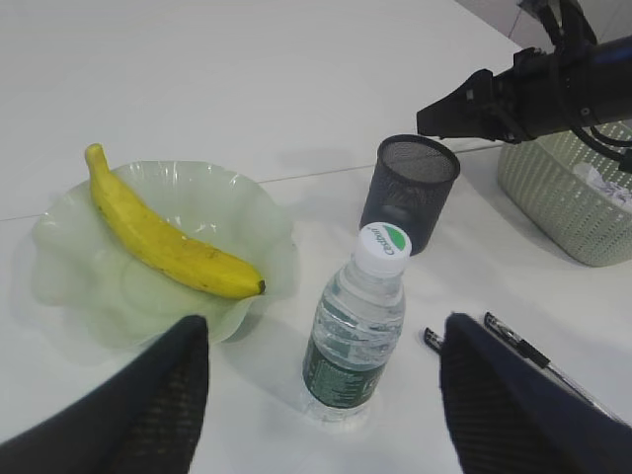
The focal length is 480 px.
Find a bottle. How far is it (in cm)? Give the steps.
Pixel: (358, 320)
Opposite edges: (316, 312), (400, 333)
Span in the image = √((400 − 316)² + (333 − 312)²) = 87 px
Real span ≈ 5.6 cm
Distance from the camera = focal length × real span / span in the image = 480 × 5.6 / 87 = 30.9 cm
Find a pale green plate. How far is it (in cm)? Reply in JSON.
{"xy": [125, 301], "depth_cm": 42.8}
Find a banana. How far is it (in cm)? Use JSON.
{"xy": [185, 259], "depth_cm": 42.9}
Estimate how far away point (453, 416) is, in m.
0.109
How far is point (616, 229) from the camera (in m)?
0.499
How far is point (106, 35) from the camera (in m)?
0.784
